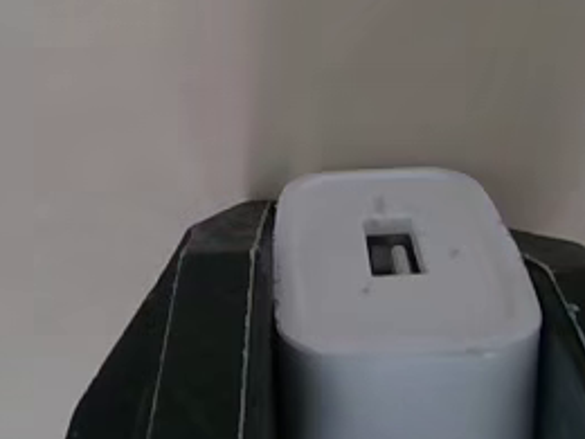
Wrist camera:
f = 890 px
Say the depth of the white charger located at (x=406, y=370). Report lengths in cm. roughly 7.3 centimetres
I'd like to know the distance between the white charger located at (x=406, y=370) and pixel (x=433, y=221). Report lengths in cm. roughly 1.9 centimetres
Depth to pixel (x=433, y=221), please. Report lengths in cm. roughly 8.7 centimetres
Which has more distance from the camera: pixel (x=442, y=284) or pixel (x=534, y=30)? pixel (x=534, y=30)
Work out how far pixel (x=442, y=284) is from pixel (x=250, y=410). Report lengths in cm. roughly 2.4 centimetres
